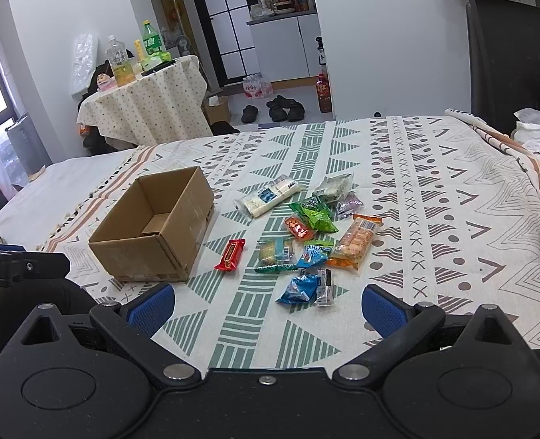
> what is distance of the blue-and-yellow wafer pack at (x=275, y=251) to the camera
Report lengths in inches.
It's 16.6 inches away.
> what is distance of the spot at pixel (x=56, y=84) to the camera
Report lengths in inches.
It's 55.7 inches away.
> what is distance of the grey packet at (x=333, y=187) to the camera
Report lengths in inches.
It's 19.7 inches away.
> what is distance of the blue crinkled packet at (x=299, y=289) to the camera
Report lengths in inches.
It's 14.3 inches away.
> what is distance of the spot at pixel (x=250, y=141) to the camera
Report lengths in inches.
It's 32.9 inches away.
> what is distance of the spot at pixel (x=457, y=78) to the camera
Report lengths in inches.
It's 51.7 inches away.
